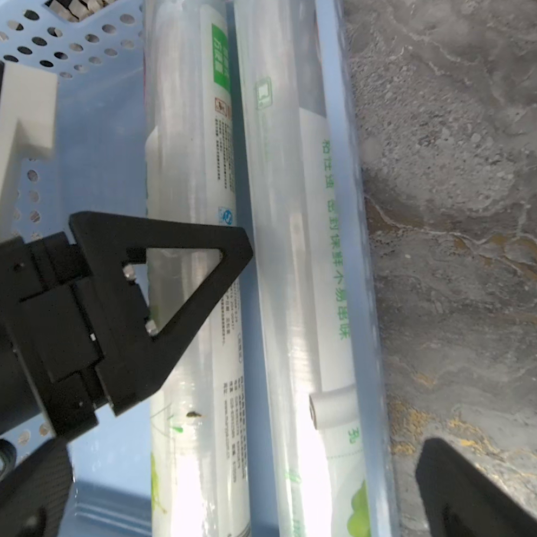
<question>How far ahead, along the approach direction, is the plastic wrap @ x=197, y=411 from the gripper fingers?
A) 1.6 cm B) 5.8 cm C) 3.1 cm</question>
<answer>B</answer>
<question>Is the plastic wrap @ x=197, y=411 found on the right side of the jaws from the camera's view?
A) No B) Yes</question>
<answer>A</answer>
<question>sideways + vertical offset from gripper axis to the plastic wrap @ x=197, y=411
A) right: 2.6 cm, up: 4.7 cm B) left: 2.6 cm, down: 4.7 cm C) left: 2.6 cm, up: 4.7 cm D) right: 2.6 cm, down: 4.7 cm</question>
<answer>B</answer>
